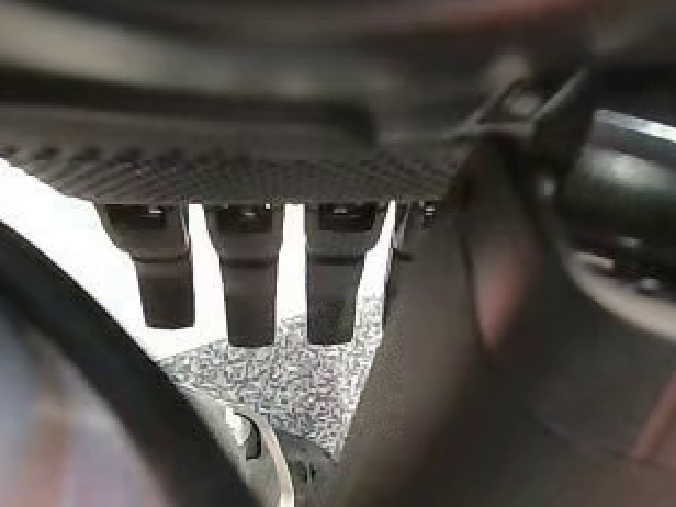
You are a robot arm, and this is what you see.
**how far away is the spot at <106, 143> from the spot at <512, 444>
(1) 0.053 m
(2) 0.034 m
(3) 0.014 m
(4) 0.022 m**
(1) 0.053 m

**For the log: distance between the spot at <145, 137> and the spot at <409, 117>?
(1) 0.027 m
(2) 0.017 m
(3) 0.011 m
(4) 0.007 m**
(1) 0.027 m

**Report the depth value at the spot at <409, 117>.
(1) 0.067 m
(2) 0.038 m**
(1) 0.067 m

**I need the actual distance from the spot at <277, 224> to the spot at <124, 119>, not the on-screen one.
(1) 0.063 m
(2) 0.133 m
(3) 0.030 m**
(1) 0.063 m

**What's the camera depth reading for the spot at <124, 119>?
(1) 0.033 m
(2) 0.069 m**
(2) 0.069 m

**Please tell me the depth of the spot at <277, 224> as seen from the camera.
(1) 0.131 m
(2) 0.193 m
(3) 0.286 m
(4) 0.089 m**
(1) 0.131 m

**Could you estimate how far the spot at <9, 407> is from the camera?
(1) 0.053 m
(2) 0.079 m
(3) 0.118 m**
(2) 0.079 m

